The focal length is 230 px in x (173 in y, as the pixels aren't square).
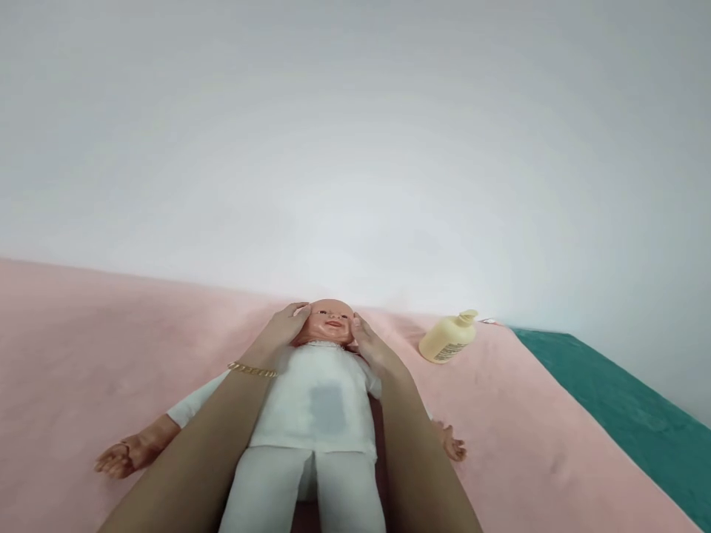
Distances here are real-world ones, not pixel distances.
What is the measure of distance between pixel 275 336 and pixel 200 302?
0.277 meters

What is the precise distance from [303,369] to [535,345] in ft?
2.237

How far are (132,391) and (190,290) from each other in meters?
0.283

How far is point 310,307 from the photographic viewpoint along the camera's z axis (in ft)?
1.389

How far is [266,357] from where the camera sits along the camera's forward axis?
0.302 m

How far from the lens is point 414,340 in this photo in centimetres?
52.7

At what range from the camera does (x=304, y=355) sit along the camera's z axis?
1.142 feet

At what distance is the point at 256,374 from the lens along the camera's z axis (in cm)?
28.1

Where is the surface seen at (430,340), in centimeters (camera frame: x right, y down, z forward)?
(15.8, 20.5, 48.2)

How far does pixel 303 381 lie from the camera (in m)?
0.309

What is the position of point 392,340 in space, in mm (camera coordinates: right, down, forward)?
(85, 218, 520)

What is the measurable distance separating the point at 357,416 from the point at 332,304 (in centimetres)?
22.4

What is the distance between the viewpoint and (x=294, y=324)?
0.353m

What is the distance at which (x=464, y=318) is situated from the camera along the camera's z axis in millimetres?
422

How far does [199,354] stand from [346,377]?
241mm

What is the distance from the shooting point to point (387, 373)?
0.322 m

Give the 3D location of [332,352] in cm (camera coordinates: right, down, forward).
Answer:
(-3.5, 17.6, 36.9)
